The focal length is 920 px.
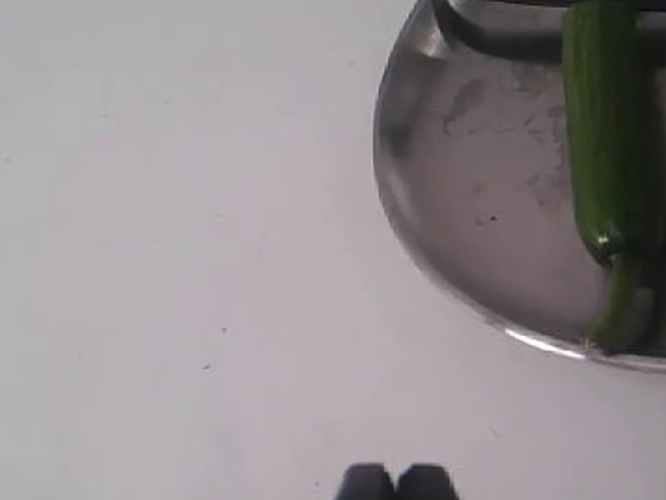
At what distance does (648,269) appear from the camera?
0.238 meters

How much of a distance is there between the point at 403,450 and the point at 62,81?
343 mm

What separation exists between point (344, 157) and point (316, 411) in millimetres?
108

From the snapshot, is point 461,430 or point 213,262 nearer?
point 461,430

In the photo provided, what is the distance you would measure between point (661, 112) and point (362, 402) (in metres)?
0.126

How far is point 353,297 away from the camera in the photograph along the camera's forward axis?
29.7cm

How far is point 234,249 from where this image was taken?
34.3 centimetres

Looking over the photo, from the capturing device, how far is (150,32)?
0.498 metres

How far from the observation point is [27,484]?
32.0cm

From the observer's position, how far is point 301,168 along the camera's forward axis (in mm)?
353

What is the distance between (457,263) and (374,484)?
0.571 feet

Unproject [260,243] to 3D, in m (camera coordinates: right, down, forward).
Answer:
(-0.027, -0.002, 0.338)

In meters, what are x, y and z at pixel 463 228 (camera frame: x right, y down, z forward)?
(0.041, -0.007, 0.286)

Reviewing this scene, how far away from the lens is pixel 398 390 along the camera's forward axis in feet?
0.869

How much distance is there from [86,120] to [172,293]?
0.161 metres

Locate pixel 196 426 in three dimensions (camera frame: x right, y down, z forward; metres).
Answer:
(-0.044, 0.057, 0.296)

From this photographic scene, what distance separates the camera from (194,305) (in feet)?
1.098

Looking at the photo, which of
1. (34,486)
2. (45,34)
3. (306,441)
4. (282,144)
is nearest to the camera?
(306,441)

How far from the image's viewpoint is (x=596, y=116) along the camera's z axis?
0.261 m

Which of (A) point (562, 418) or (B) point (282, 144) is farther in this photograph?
(B) point (282, 144)

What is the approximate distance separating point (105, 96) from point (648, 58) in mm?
283

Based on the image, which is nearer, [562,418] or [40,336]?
[562,418]

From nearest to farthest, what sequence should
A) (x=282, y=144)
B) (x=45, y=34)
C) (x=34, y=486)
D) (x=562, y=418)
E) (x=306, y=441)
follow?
(x=562, y=418) < (x=306, y=441) < (x=34, y=486) < (x=282, y=144) < (x=45, y=34)
